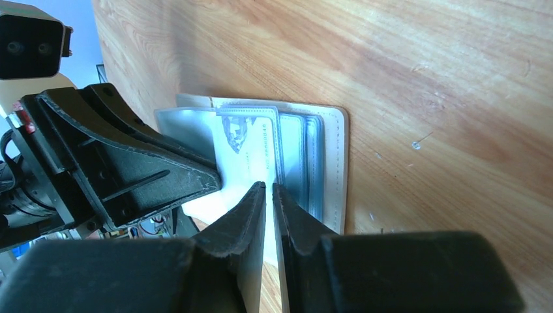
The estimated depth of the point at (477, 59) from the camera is 7.8 centimeters.
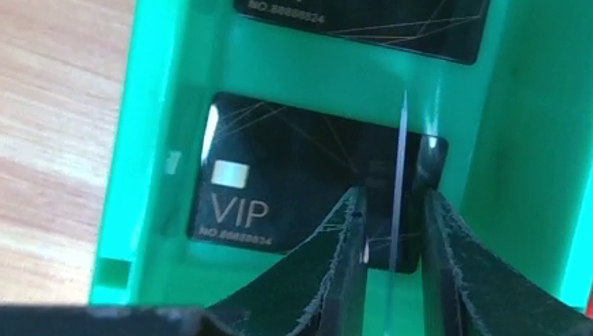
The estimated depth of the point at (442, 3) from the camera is 19.7 centimeters.
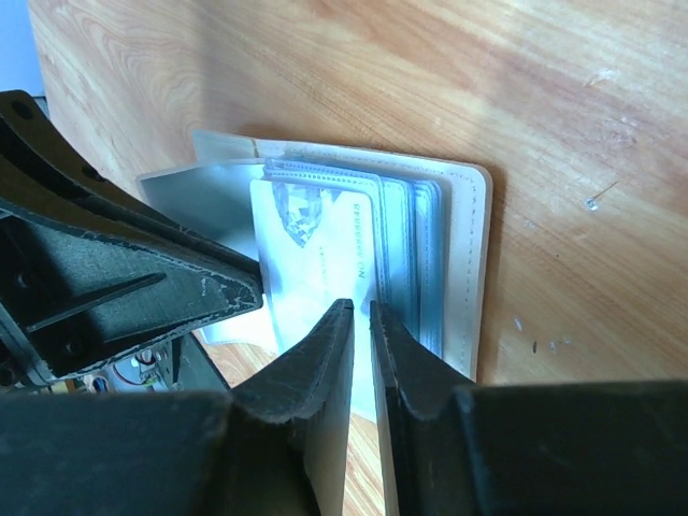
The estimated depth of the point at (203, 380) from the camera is 36.4 centimeters.
